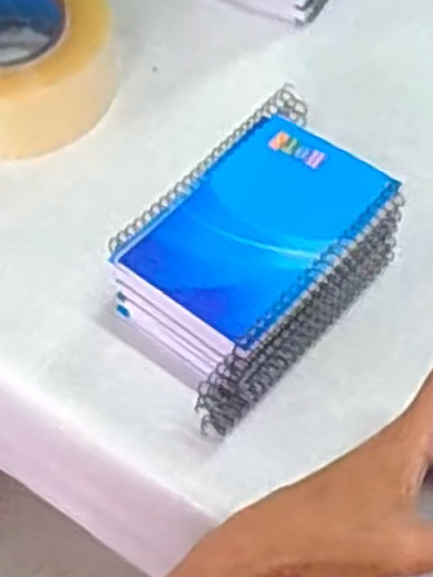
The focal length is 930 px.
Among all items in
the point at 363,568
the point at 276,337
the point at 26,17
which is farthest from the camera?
the point at 26,17

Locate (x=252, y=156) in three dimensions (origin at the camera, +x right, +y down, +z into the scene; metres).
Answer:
(0.018, -0.067, 0.489)

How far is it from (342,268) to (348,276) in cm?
1.1

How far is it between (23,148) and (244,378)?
0.726 ft

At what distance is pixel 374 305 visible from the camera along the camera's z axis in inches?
19.84

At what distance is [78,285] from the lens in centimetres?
51.0

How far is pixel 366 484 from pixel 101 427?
143 millimetres

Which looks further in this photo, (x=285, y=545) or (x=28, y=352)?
(x=28, y=352)

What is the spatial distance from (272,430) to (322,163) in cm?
13.9

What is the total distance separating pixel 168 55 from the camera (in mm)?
612

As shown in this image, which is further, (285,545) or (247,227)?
(247,227)

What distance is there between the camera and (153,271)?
1.493 feet

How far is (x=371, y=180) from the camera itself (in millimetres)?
481

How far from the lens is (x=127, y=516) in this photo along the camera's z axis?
0.571 m

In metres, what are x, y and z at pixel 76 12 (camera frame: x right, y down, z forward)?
(-0.082, -0.160, 0.557)

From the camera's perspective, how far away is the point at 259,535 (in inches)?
14.97

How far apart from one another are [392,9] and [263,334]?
29.8cm

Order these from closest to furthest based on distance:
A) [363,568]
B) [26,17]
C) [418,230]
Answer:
[363,568], [418,230], [26,17]

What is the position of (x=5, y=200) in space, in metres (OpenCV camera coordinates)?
(-0.123, -0.051, 0.543)

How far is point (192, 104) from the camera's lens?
1.933ft

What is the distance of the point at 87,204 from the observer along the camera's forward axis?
0.545 m

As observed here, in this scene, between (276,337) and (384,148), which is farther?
(384,148)

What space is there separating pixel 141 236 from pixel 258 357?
8.5cm
